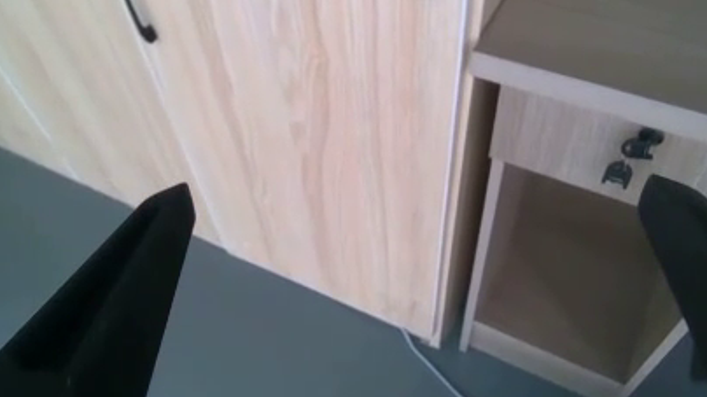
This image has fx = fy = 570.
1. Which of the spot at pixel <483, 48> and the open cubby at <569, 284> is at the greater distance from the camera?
open cubby at <569, 284>
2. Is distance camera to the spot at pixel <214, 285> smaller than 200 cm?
Yes.
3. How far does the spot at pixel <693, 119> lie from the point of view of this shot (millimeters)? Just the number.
475
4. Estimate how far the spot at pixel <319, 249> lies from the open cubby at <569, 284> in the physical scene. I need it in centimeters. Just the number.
46.4
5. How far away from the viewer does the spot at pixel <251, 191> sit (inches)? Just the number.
36.5
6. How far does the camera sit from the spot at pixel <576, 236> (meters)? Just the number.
1.097
